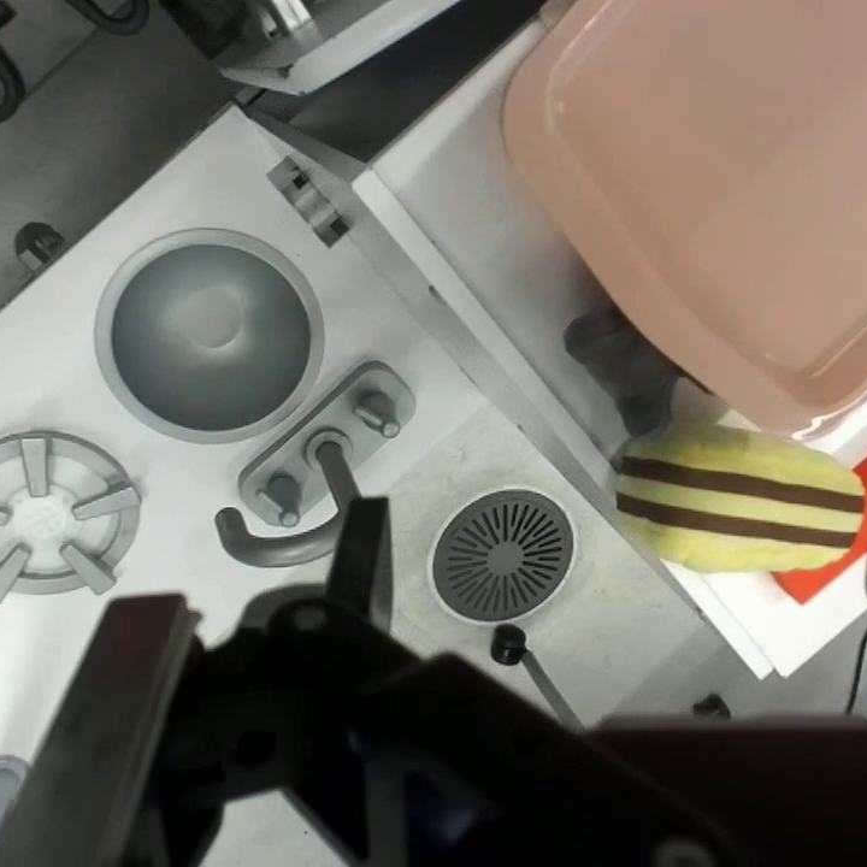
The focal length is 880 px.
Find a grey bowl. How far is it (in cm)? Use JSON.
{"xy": [206, 311], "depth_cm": 66.3}
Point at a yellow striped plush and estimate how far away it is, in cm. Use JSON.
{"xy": [742, 503], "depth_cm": 29.5}
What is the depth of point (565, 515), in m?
1.30
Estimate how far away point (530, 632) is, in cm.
137.9
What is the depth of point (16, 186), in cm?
96.1
